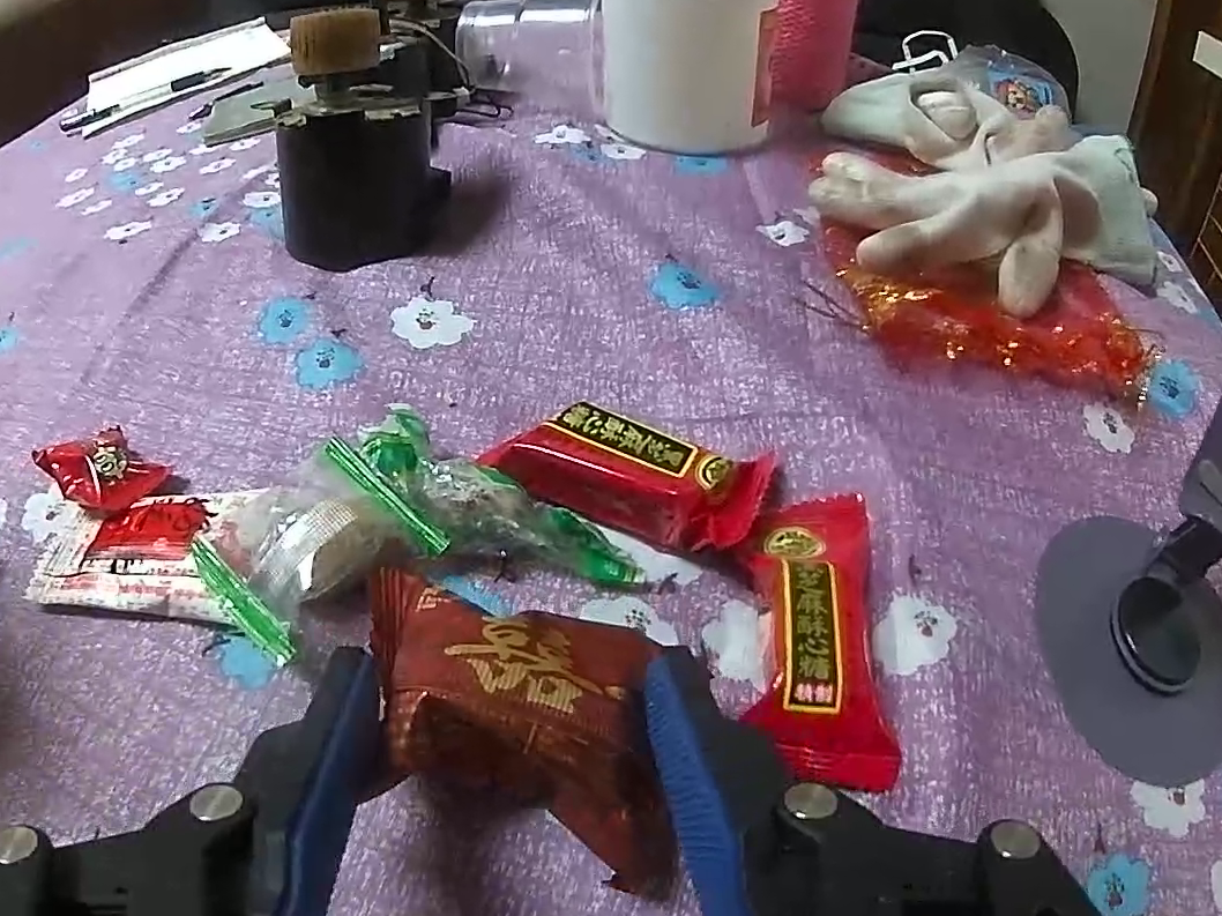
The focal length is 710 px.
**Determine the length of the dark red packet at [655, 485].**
5.9 centimetres.

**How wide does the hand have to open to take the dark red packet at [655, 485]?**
2.5 centimetres.

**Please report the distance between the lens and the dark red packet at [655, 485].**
15.1 centimetres.

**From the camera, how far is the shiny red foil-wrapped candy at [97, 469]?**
16.9 centimetres.

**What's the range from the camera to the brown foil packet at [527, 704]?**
10.8 centimetres.

